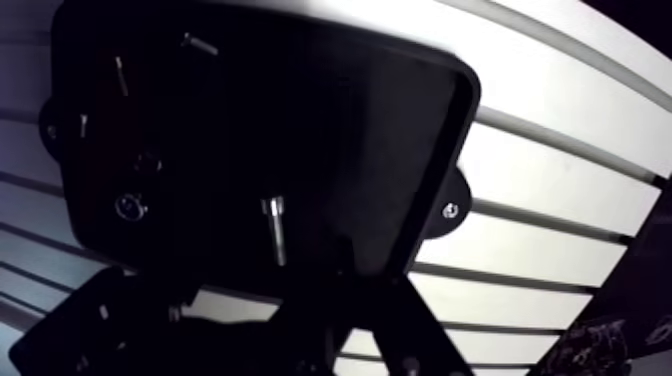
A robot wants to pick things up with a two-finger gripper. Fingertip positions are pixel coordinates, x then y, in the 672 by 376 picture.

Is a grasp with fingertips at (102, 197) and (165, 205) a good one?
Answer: Yes

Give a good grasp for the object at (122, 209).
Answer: [[91, 196], [179, 210]]

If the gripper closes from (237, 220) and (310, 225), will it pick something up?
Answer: Yes

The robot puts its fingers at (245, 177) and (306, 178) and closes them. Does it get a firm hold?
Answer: No

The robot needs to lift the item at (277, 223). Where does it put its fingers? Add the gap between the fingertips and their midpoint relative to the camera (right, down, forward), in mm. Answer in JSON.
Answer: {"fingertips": [[249, 229], [305, 231]], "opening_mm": 30, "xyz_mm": [-29, 17, 203]}

